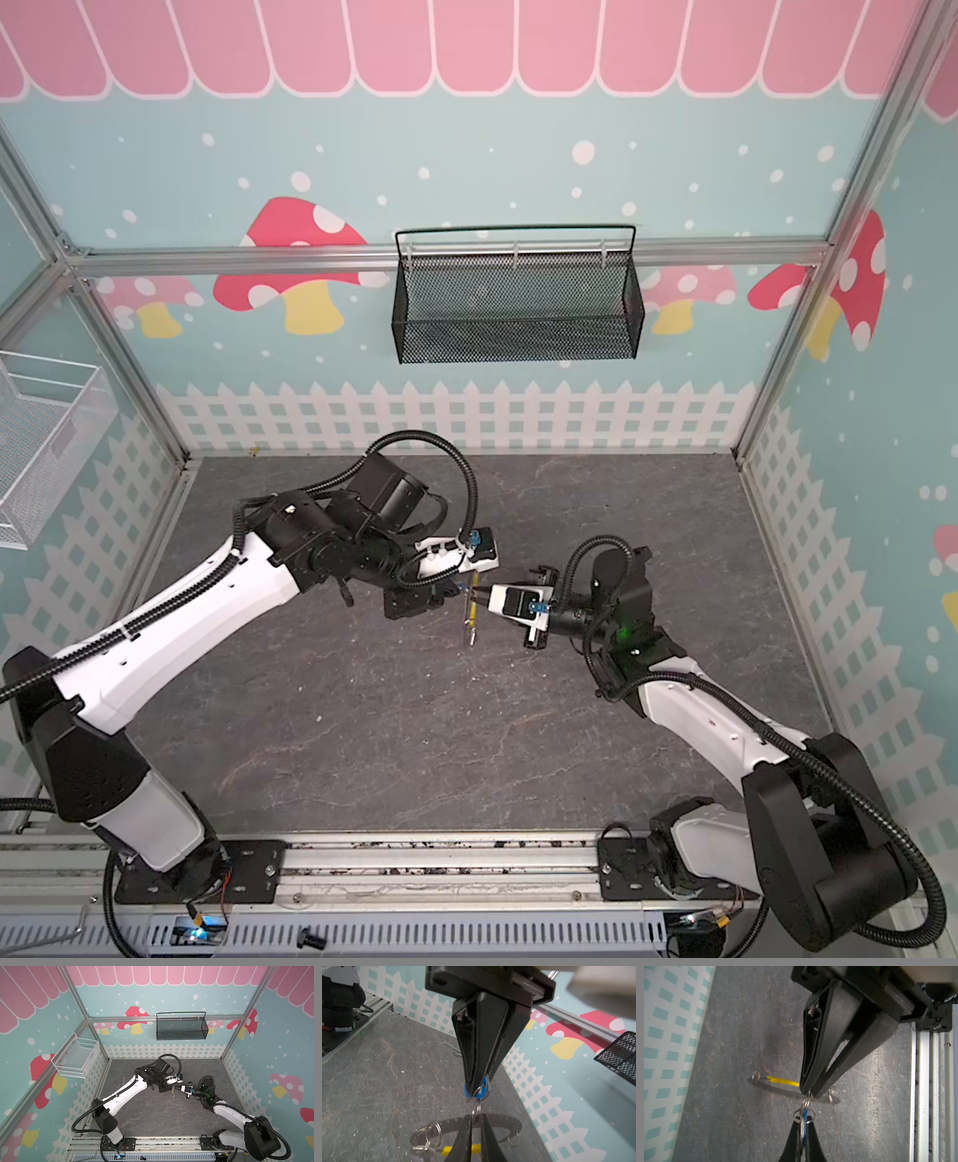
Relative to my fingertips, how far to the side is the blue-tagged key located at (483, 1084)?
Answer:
Right by 0.8 cm.
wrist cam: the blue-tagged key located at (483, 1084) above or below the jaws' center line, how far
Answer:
Up by 2.6 cm.
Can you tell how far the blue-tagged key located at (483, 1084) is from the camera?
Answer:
9.7 cm.
